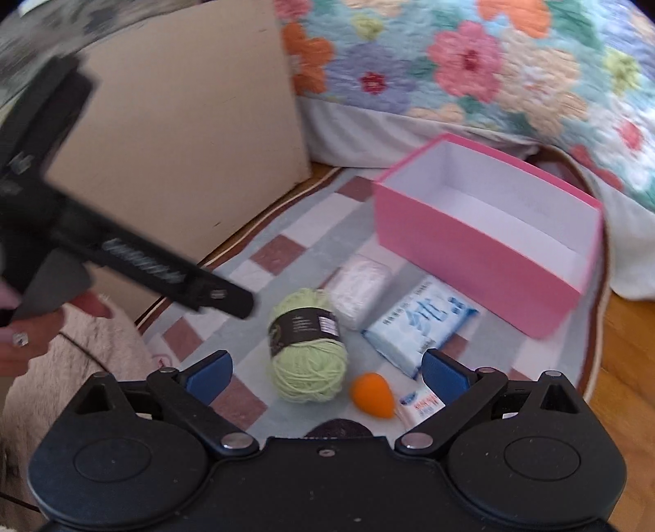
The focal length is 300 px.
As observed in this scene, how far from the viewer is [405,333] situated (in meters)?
0.332

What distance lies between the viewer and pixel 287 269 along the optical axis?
1.438ft

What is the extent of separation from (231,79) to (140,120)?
149mm

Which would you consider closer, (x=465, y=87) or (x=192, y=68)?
(x=192, y=68)

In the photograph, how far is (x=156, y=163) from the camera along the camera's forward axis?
1.125ft

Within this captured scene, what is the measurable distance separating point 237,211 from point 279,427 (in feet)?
1.165

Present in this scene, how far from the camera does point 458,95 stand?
43.1 centimetres

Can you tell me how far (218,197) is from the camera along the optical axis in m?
0.454

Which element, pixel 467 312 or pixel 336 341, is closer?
pixel 336 341

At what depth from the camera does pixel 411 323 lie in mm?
339

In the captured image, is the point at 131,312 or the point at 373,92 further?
the point at 373,92

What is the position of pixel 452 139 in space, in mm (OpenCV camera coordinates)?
(210, -242, 436)

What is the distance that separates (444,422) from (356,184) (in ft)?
1.764

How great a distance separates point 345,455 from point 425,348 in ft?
0.926

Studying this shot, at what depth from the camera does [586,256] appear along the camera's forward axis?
356 millimetres

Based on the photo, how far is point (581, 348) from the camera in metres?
0.290

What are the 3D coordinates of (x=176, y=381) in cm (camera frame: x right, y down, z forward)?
(-4.7, 3.1, 8.4)

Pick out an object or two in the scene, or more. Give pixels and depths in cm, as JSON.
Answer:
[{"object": "flower-quilted bed", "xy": [470, 61], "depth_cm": 36.9}]
